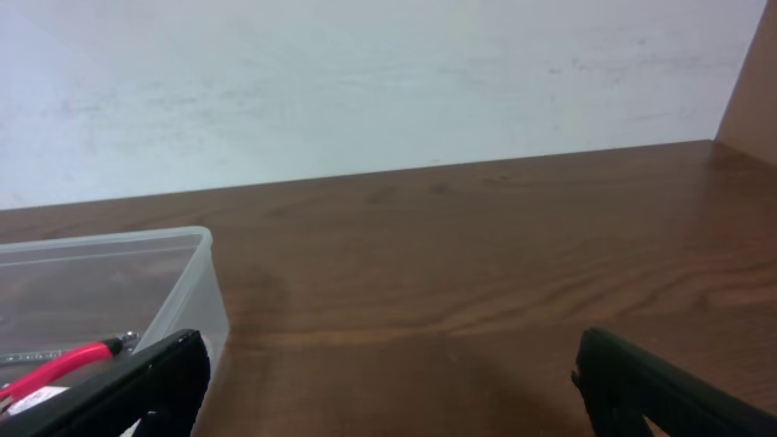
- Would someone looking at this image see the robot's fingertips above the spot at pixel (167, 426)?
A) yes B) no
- A) yes
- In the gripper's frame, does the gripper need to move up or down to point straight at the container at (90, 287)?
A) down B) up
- A) down
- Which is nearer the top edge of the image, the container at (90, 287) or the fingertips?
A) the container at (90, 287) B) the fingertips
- A) the container at (90, 287)
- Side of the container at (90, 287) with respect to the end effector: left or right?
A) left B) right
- A) left
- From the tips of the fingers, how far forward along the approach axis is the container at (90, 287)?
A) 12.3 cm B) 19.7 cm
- B) 19.7 cm
